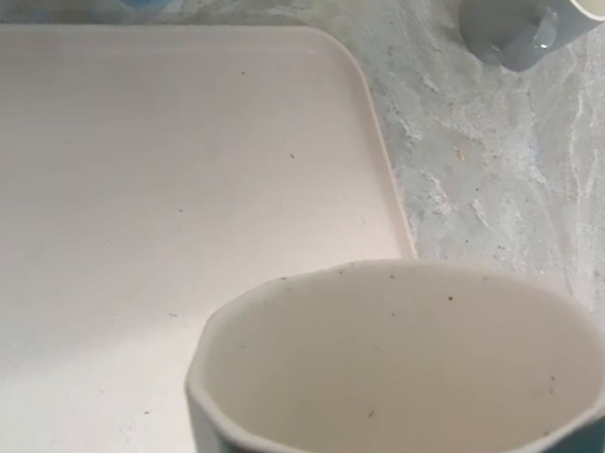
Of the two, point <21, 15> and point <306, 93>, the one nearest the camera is point <21, 15>.
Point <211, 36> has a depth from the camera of 38.5 centimetres.
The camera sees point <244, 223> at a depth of 37.3 centimetres.
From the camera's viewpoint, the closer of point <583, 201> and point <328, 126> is point <328, 126>.
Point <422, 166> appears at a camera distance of 44.0 centimetres.
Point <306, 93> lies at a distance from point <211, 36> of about 5.9 centimetres.
